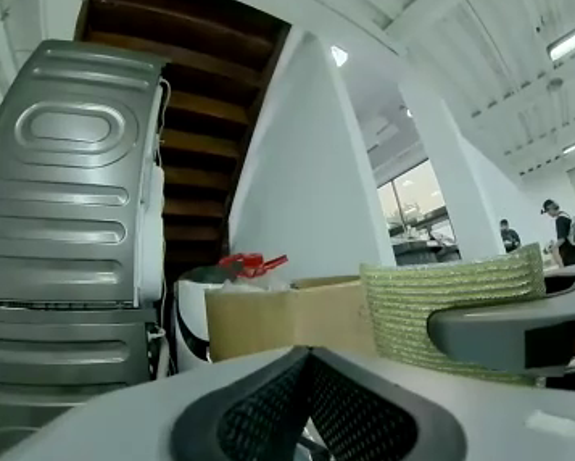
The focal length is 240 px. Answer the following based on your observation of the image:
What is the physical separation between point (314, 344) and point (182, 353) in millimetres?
1043

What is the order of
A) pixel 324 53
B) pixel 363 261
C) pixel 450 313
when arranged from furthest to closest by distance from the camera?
1. pixel 324 53
2. pixel 363 261
3. pixel 450 313

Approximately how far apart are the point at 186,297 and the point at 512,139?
14.923 ft

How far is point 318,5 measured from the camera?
1.07 m

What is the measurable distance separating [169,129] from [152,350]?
149.6 centimetres

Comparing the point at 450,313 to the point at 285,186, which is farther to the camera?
the point at 285,186

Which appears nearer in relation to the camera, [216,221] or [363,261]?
[363,261]

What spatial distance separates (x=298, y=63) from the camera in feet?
4.71

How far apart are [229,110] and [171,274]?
1.51 m

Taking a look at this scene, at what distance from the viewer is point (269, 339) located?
432 mm

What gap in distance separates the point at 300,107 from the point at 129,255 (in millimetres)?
1282

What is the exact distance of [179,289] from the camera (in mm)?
1244

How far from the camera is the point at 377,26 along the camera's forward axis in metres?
1.33

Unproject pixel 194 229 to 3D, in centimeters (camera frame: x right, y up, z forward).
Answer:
(-84.0, 0.7, 212.3)

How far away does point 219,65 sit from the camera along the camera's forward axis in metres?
1.36

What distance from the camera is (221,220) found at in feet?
7.04

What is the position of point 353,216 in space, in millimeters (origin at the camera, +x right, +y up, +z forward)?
(282, 59, 1010)

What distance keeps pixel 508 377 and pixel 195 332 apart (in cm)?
125.5

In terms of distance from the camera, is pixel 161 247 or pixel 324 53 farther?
pixel 324 53

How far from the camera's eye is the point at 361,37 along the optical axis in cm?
127.9

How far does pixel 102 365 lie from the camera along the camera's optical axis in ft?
1.34

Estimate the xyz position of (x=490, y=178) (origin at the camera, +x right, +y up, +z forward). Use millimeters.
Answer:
(3988, 1038, 3837)

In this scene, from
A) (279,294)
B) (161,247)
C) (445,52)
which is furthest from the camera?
(445,52)
